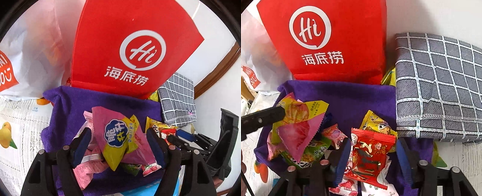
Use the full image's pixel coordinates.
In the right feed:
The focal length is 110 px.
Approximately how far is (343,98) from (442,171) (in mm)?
207

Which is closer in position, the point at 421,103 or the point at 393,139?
the point at 393,139

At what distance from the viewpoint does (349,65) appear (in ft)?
0.64

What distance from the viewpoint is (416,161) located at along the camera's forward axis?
0.07 m

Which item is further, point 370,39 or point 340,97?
point 340,97

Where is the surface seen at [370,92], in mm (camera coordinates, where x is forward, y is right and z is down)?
(209, 16, -10)

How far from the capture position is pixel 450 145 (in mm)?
147

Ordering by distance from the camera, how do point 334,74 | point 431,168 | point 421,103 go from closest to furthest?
point 431,168, point 421,103, point 334,74

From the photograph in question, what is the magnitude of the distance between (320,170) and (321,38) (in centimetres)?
17.6

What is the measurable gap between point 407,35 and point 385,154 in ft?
0.80

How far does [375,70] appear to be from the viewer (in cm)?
20.2

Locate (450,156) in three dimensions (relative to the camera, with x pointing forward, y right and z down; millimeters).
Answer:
(137, 158, 100)

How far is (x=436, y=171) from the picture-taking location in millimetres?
53

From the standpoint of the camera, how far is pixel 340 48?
169 mm

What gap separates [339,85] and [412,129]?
155 millimetres

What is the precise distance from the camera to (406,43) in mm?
211

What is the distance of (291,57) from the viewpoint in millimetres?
203
